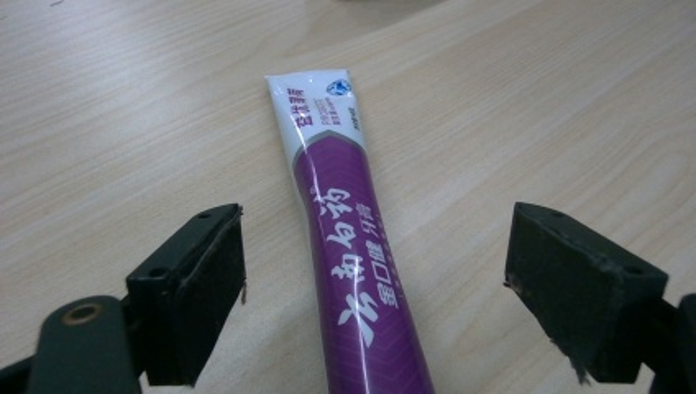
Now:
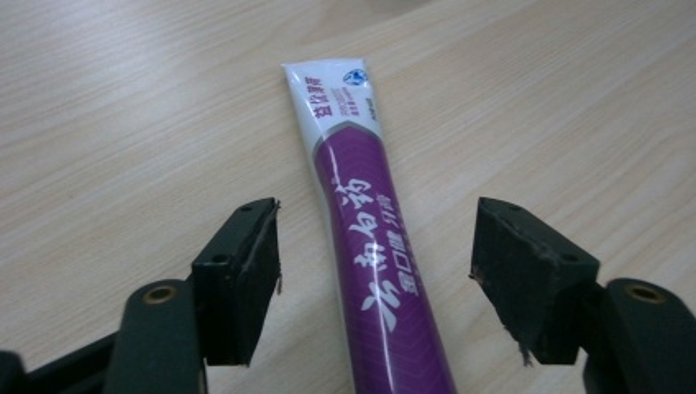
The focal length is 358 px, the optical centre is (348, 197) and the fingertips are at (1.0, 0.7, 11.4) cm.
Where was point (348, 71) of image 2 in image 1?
[332, 81]
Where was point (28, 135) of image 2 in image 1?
[5, 151]
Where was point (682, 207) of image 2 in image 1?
[674, 212]
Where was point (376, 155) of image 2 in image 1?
[358, 164]
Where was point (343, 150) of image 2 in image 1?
[324, 159]
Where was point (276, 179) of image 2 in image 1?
[258, 191]
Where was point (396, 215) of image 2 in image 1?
[376, 225]
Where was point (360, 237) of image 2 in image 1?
[337, 247]
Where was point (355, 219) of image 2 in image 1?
[333, 229]
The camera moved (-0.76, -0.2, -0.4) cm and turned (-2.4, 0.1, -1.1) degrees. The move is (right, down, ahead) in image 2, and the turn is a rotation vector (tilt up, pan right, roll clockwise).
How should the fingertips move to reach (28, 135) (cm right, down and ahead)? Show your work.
In image 1: (5, 151)
Lens distortion: small
Without the rotation = (5, 151) rotated by (2.4, -0.1, 1.1) degrees = (3, 129)
Disparity in x = 3 - 28 = -25 px
Pixels from centre = 3 - 348 = -345 px
Depth = (focal length · move right - pixels from centre · move ahead) / disparity = (358 · (-0.76) - (-345) · (-0.4)) / (-25) = (-272.08 - 138) / (-25) = -410.08 / (-25) = 16.4 cm
Right of the camera ≈ -14.8 cm
Down from the camera ≈ -2.9 cm
Offset = (right, down, depth) - fingertips = (-14.8, -2.9, 16.4) - (1.0, 0.7, 11.4) = (-15.8, -3.6, 5.0) cm
If I closed now, would that point be between the fingertips? no
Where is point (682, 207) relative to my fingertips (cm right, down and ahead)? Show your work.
In image 1: (674, 212)
Lens distortion: small, but the shift is too small to rely on once the turn is undone
Depth by eye ≈ 15.7 cm
Right of the camera ≈ 14.8 cm
Down from the camera ≈ 0.5 cm
Offset = (right, down, depth) - fingertips = (14.8, 0.5, 15.7) - (1.0, 0.7, 11.4) = (13.8, -0.2, 4.3) cm
If I closed now, would that point be between the fingertips? no
